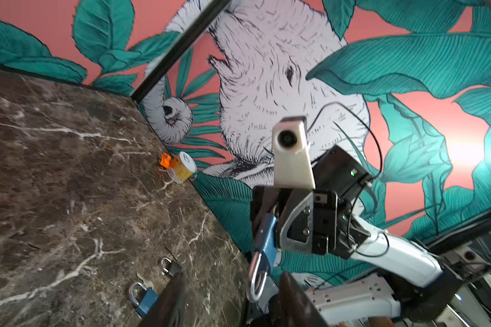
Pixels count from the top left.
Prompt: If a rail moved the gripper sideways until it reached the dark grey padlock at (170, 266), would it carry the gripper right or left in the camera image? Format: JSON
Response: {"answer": "left"}

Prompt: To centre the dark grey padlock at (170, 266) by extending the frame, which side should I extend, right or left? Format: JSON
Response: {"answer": "left"}

